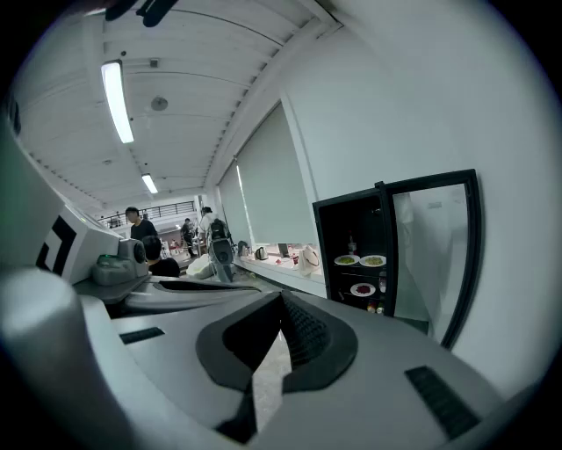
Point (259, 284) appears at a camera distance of 2.11 m.
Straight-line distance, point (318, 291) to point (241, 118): 2.59 m.
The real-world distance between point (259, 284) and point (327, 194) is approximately 1.80 m.
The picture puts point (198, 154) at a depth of 2.51 m.
